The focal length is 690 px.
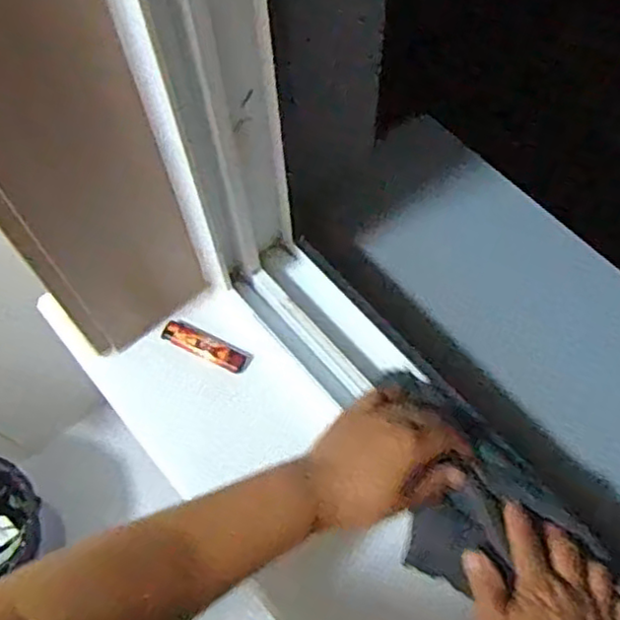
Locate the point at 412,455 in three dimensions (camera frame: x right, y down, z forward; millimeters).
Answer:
(73, 105, 488)

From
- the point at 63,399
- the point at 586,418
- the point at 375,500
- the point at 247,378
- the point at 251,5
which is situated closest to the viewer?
the point at 251,5

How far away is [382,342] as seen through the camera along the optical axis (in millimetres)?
606

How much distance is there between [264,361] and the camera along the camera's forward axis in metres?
0.606

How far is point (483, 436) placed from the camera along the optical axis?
53.7 cm

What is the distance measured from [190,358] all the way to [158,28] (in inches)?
12.37

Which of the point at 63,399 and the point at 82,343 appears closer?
the point at 82,343

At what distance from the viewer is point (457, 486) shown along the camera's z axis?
1.681ft

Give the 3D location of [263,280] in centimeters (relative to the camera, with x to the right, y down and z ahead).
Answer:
(-4.2, -2.6, 62.0)

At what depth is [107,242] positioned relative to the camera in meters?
0.615

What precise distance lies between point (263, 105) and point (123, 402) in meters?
0.289

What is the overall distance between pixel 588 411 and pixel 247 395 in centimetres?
34.1

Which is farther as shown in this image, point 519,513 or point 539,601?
point 519,513

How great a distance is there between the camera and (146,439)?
0.599 meters

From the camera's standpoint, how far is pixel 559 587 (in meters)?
0.452

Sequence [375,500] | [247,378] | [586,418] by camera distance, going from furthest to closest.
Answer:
1. [586,418]
2. [247,378]
3. [375,500]

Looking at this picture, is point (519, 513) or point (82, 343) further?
point (82, 343)

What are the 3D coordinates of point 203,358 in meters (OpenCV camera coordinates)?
(-0.095, 0.043, 0.610)

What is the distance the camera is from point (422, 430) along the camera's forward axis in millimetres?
503

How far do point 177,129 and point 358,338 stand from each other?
25.4cm

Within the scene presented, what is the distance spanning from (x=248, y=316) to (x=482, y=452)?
235 millimetres

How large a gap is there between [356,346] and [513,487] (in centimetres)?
17.4

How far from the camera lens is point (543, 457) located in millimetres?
675
